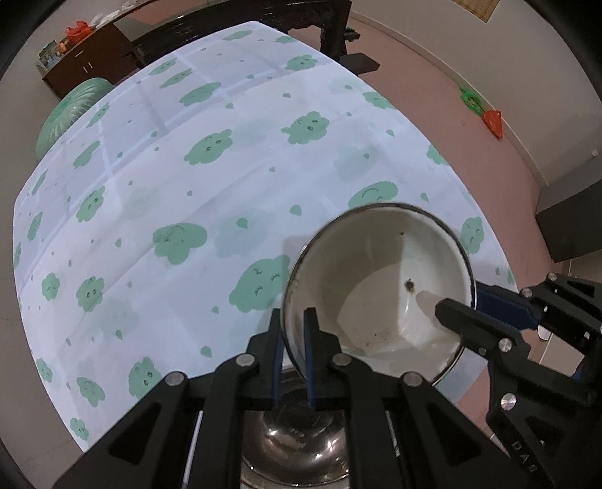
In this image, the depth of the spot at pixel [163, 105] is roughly 26.7 cm.
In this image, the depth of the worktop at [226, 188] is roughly 24.3 cm.
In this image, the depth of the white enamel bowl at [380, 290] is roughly 14.5 cm.
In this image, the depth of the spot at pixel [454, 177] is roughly 26.1 cm.
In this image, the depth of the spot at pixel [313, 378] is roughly 7.2 cm.
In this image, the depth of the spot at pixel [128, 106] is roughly 26.9 cm.
